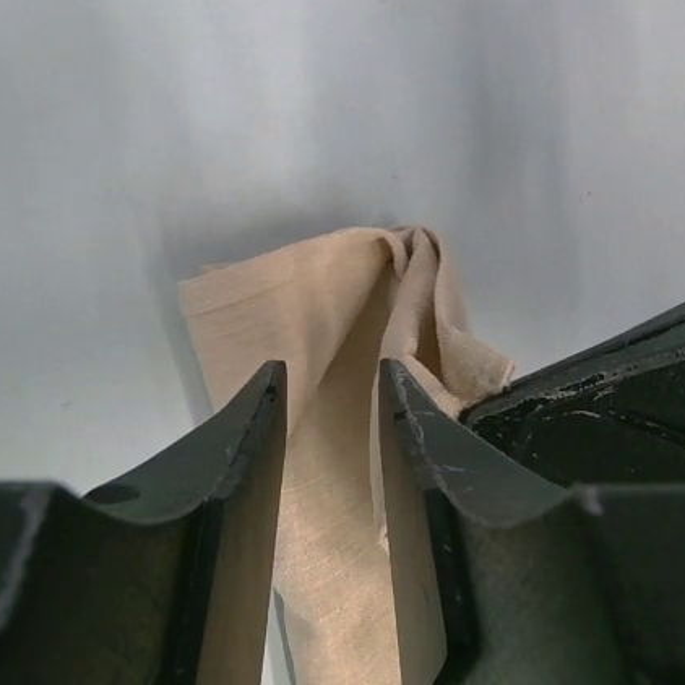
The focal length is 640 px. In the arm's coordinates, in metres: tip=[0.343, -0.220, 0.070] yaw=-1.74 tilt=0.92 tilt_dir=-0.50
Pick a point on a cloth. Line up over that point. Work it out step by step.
Cloth: pixel (301, 296)
Spot straight below the gripper: (267, 353)
Gap right in the image ≈ 0.010 m
Gap up in the image ≈ 0.018 m
Image right, in the arm's axes = (cos(yaw), sin(yaw)) = (cos(-1.74), sin(-1.74)) = (-0.168, -0.986)
Image up, in the arm's axes = (-sin(yaw), cos(yaw)) = (0.986, -0.168)
Move = gap right · image right + gap up · image up = 0.010 · (-0.168, -0.986) + 0.018 · (0.986, -0.168) = (0.016, -0.013) m
Target = tip + move = (0.343, -0.220) + (0.016, -0.013) = (0.359, -0.233) m
Length of the move = √(0.016² + (-0.013)²) = 0.021 m
Lined up before the move (within 0.02 m)? 0.021 ≥ 0.02, so no
